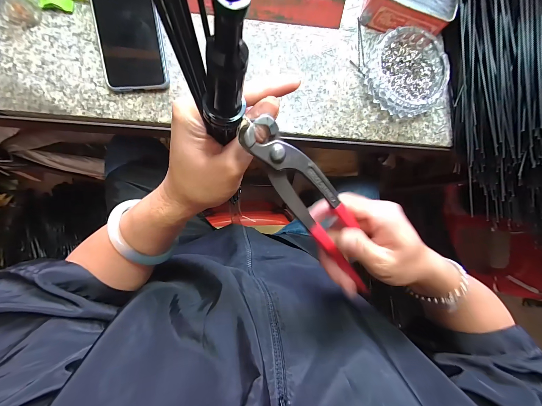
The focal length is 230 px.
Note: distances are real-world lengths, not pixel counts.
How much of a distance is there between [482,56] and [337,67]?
0.194m

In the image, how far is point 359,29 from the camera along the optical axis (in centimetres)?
35.4

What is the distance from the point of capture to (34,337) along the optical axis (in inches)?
7.16

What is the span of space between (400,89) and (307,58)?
14.7 cm

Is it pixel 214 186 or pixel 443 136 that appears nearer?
pixel 214 186

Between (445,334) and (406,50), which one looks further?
(406,50)

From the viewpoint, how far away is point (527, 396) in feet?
0.666

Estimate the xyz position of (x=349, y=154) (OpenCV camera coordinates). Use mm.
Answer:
(322, -200, 953)

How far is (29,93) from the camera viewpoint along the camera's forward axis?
11.27 inches

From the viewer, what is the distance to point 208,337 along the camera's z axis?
19.2 centimetres

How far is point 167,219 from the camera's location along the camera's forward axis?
0.188 metres

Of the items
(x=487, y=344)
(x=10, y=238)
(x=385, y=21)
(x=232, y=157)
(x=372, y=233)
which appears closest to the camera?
(x=232, y=157)

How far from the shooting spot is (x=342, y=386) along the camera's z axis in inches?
7.31

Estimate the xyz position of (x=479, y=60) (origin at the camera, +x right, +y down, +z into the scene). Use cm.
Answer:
(29.1, -19.9, 32.4)

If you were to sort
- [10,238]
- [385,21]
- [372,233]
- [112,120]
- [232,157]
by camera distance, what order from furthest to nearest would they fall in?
[10,238], [385,21], [112,120], [372,233], [232,157]

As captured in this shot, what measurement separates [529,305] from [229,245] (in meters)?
2.028

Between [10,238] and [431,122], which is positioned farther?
[10,238]

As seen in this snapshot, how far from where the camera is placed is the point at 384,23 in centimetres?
34.4

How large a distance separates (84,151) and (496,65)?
3.353 ft

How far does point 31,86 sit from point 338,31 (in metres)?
0.420

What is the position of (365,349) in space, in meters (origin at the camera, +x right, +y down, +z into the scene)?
(0.088, 0.136, 0.216)

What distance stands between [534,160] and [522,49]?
0.146 m

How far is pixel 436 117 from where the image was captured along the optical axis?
370mm
